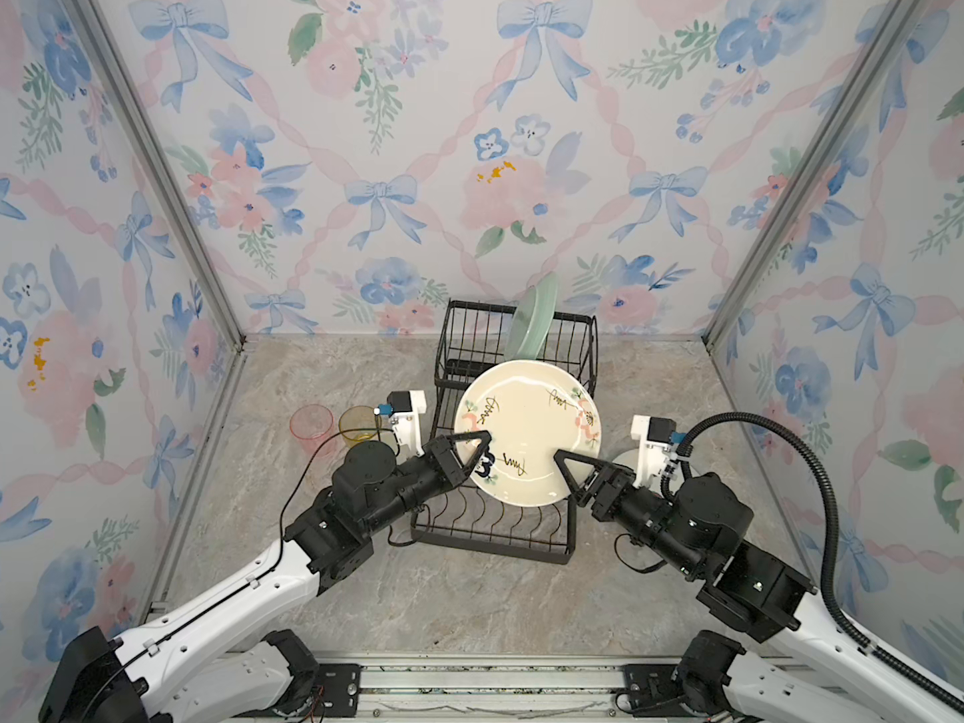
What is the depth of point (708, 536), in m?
0.506
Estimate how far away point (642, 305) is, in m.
1.202
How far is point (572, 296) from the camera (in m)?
1.180
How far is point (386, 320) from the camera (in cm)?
123.2
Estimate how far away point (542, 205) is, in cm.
100.8
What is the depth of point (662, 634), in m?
0.810
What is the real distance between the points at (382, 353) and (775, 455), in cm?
89.1
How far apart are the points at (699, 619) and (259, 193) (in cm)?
111.0
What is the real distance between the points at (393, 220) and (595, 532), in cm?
73.2
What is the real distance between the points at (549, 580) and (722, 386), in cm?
67.2
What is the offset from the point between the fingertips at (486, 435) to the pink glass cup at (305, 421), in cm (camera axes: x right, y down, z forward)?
-32.9, -0.2, 27.5
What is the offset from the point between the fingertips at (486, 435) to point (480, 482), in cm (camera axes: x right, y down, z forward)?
-1.0, 6.0, -3.1
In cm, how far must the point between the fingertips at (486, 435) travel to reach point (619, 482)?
18.7
